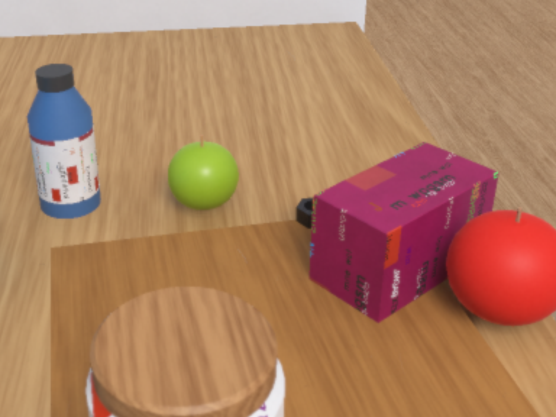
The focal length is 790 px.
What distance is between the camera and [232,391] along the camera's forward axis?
284 mm

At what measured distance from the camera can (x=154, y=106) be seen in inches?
33.28

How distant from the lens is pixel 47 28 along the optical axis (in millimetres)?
1035

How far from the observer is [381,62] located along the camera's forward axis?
0.959 m

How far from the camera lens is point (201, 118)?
0.822 meters

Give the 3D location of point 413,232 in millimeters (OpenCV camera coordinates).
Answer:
(87, 15, 532)

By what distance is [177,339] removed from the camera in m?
0.306

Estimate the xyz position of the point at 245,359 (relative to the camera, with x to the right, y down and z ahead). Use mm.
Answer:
(-13, 56, 298)

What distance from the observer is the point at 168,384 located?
0.285 meters

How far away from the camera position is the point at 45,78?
0.595 meters
